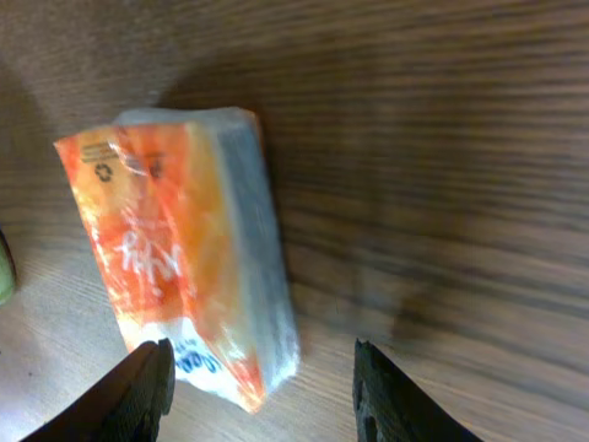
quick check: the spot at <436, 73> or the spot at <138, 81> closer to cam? spot at <436, 73>
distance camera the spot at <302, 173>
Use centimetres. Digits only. 9.7
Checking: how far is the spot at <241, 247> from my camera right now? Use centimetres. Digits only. 8.8
